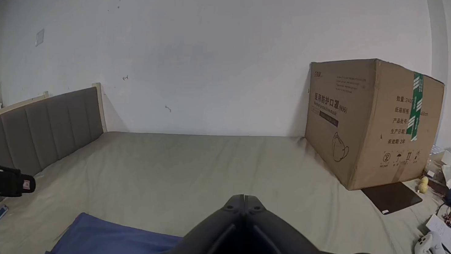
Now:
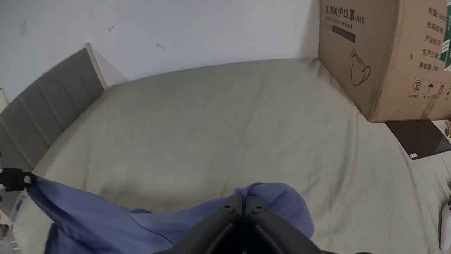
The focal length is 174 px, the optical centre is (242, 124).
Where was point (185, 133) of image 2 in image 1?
[195, 194]
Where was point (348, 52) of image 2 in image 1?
[331, 134]
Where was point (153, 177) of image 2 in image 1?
[169, 228]
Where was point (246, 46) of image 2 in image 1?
[244, 122]
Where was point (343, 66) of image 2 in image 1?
[327, 145]
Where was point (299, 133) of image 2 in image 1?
[292, 200]
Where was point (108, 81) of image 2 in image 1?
[109, 126]
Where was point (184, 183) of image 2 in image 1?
hidden
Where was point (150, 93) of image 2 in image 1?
[155, 150]
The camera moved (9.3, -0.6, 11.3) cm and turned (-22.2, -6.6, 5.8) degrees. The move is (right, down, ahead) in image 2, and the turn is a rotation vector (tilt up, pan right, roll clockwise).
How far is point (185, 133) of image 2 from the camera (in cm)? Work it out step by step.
Match in image 1: (195, 194)
Lens distortion: too large to triangulate
Depth: about 50.4 cm
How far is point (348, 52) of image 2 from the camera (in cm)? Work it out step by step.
Match in image 1: (331, 134)
Lens distortion: too large to triangulate
Depth: about 54.5 cm
